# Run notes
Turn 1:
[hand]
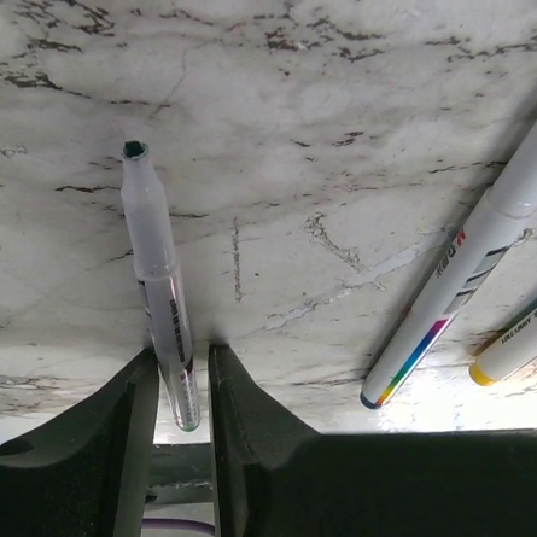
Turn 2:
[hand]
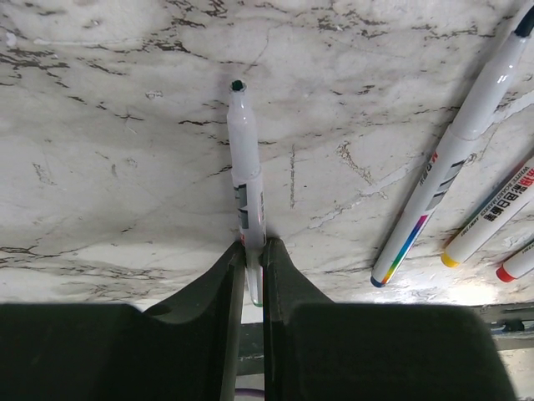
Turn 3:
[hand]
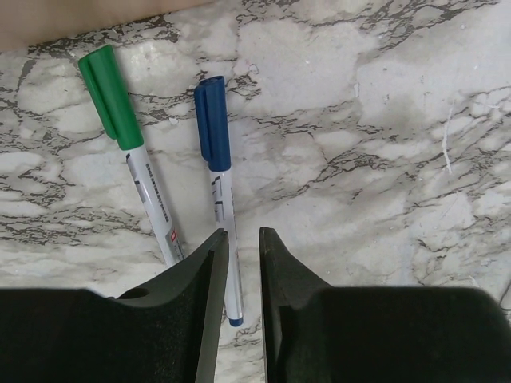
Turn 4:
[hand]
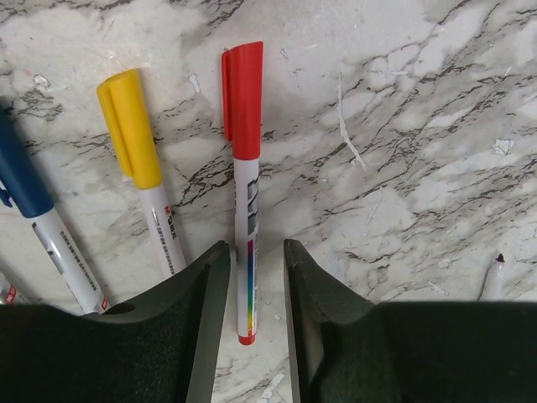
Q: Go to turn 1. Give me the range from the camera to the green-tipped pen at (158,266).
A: Close to 10.2 centimetres.
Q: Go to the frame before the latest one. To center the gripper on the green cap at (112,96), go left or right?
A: The green cap at (112,96)? left.
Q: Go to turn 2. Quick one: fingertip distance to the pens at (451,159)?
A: Something like 8.6 centimetres.
